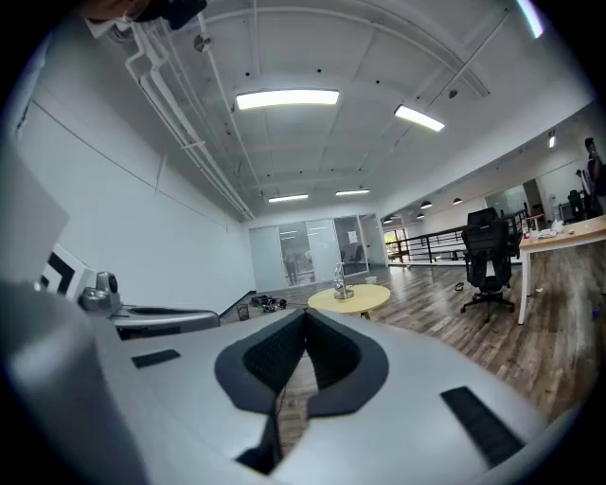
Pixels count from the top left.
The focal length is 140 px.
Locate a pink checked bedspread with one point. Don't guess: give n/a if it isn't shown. n/a
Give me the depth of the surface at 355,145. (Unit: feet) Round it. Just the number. 11
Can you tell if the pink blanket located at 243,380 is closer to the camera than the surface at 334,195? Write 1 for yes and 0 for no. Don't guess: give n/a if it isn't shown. n/a
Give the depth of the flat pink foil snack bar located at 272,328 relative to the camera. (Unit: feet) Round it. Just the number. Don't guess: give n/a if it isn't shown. n/a
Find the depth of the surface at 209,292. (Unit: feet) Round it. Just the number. 8
